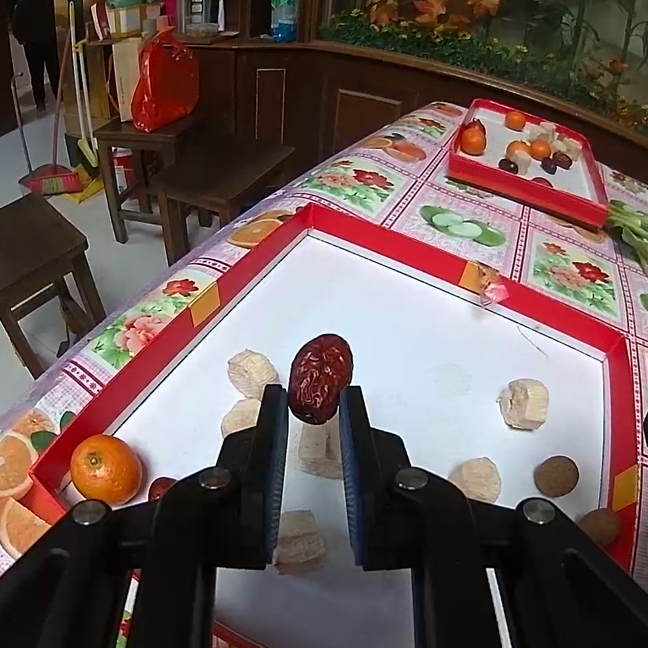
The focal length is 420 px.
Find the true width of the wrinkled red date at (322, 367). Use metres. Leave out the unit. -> 0.015
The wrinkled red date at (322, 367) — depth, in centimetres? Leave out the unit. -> 11.4
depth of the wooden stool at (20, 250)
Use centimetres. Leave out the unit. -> 63.2
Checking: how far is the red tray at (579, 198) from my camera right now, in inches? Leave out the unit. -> 13.1
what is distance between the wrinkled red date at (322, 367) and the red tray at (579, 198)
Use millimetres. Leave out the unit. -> 349
